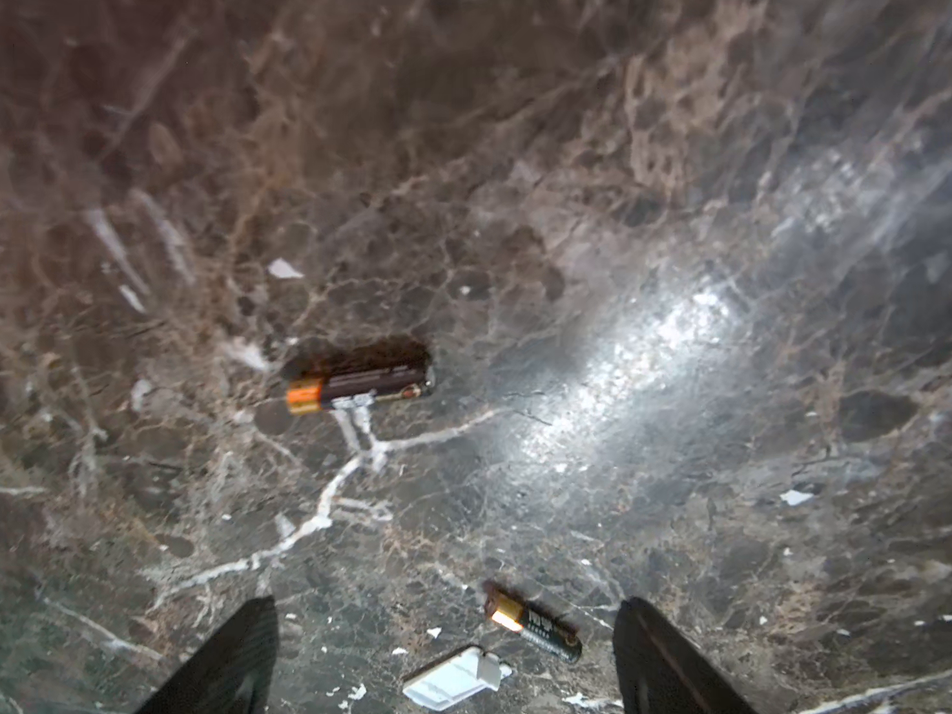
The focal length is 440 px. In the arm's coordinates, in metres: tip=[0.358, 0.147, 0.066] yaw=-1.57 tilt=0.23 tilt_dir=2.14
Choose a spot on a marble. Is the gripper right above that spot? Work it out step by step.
Marble: at (699, 199)
Spot straight below the gripper: (472, 444)
Error right in the picture ≈ 0.045 m
Error up in the picture ≈ 0.071 m
Picture right, in the arm's axes = (cos(yaw), sin(yaw)) = (cos(-1.57), sin(-1.57)) = (0.001, -1.000)
Picture up, in the arm's axes = (-sin(yaw), cos(yaw)) = (1.000, 0.001)
Move = error right × picture right + error up × picture up = 0.045 × (0.001, -1.000) + 0.071 × (1.000, 0.001) = (0.071, -0.045) m
Target = tip + move = (0.358, 0.147) + (0.071, -0.045) = (0.429, 0.102) m
Distance to move = √(0.071² + (-0.045)²) = 0.084 m
Lined up (within 0.02 m)? 0.084 ≥ 0.02, so no
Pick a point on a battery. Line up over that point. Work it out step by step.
Battery: at (393, 382)
Spot straight below the gripper: (472, 444)
Error right in the picture ≈ -0.021 m
Error up in the picture ≈ 0.027 m
Picture right, in the arm's axes = (cos(yaw), sin(yaw)) = (cos(-1.57), sin(-1.57)) = (0.001, -1.000)
Picture up, in the arm's axes = (-sin(yaw), cos(yaw)) = (1.000, 0.001)
Move = error right × picture right + error up × picture up = -0.021 × (0.001, -1.000) + 0.027 × (1.000, 0.001) = (0.027, 0.021) m
Target = tip + move = (0.358, 0.147) + (0.027, 0.021) = (0.385, 0.168) m
Distance to move = √(0.027² + 0.021²) = 0.034 m
Lined up to begin with (within 0.02 m)? 0.034 ≥ 0.02, so no
